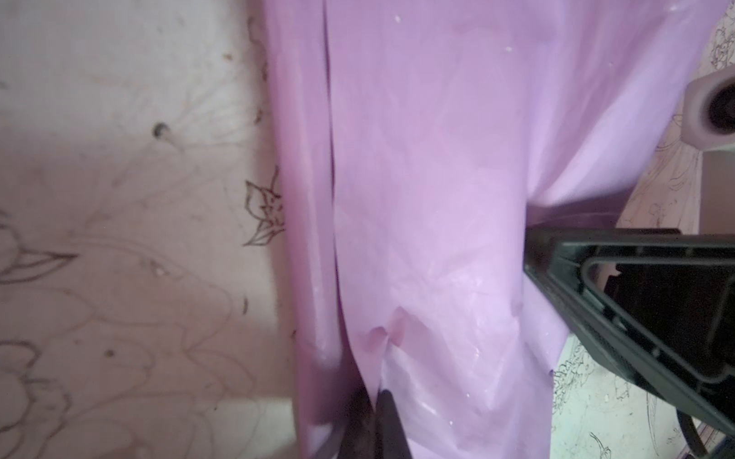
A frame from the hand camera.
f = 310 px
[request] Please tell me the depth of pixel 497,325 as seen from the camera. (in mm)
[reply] 104 mm
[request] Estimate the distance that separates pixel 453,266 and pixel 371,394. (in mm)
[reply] 42 mm
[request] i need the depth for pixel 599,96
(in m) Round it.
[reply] 0.10 m
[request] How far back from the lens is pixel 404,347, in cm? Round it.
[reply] 9 cm
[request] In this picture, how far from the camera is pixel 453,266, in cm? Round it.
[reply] 9 cm
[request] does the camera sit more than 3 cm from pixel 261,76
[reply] yes
